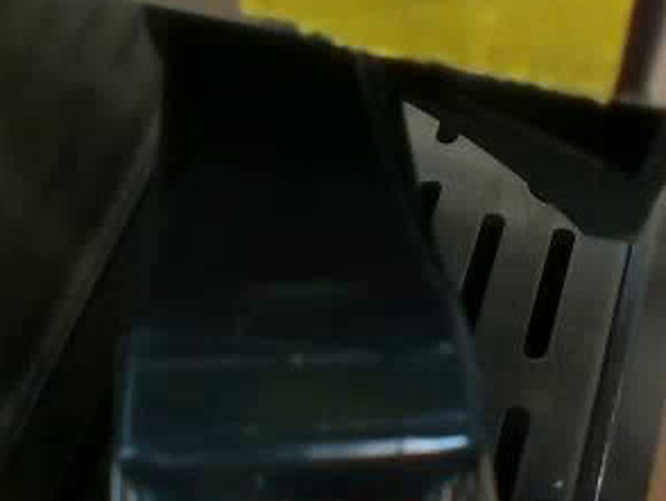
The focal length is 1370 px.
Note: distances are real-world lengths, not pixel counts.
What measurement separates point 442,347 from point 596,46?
0.072 feet

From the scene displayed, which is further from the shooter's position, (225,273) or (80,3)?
(80,3)

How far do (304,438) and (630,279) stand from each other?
220mm

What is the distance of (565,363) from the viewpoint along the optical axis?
28.2cm

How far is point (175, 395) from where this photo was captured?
0.090 m

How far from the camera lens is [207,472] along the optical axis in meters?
0.087

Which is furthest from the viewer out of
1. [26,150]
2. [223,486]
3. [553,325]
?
[553,325]

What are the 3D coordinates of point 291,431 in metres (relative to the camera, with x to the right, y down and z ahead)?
(-0.003, 0.012, 0.089)

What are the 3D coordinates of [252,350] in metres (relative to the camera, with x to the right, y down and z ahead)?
(-0.005, 0.007, 0.093)

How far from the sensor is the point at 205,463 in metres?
0.087

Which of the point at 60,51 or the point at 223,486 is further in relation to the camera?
the point at 60,51

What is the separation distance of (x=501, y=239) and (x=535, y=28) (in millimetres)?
214

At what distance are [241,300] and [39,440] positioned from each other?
0.588 feet

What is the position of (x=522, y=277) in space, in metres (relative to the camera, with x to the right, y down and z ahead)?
(0.040, 0.006, 0.297)

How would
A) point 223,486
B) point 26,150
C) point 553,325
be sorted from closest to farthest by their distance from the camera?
point 223,486, point 26,150, point 553,325

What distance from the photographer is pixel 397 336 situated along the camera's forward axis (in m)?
0.095

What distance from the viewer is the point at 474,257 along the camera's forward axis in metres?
0.302

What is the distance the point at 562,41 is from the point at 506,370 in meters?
0.194

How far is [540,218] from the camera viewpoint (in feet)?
1.010

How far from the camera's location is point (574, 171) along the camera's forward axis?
7.44 inches

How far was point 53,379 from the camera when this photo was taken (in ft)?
0.901

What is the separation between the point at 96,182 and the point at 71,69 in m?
0.031
